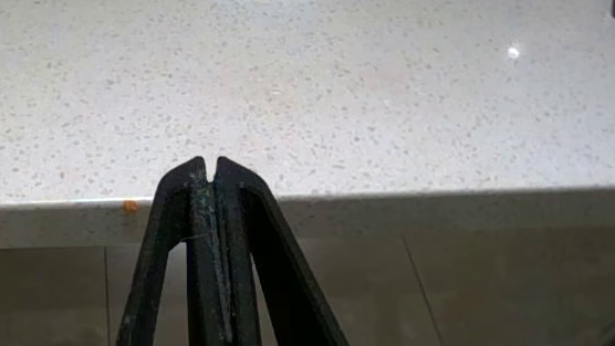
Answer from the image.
Which object lies further away from the lens, the spot at (x=435, y=161) or the spot at (x=80, y=174)?

spot at (x=435, y=161)

Camera distance of the spot at (x=2, y=18), in centimeters?

47.0

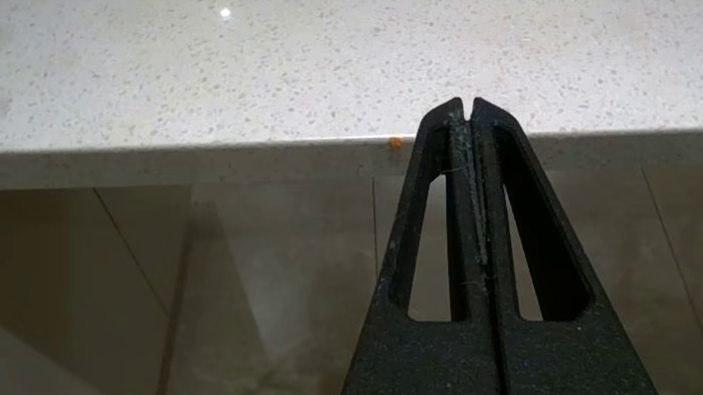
Which object lies further away from the lens, the spot at (x=589, y=79) or the spot at (x=169, y=201)?

spot at (x=169, y=201)

Camera distance of the white counter @ (x=272, y=38), in centimeters?

44.8

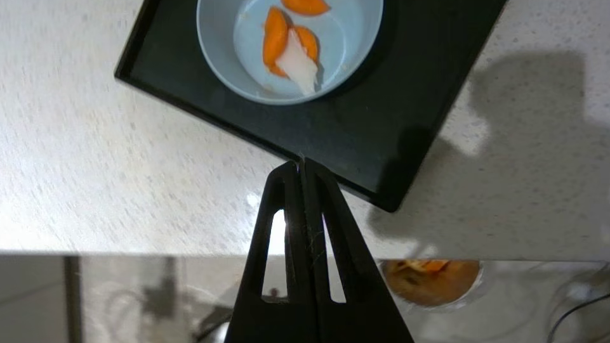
Camera distance of the spot at (x=285, y=128), in centimeters?

31.6

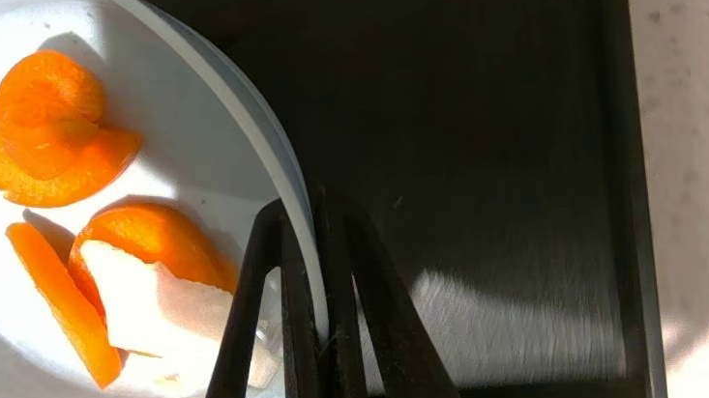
Camera distance of the tray @ (x=470, y=81), in centimeters?

15.3

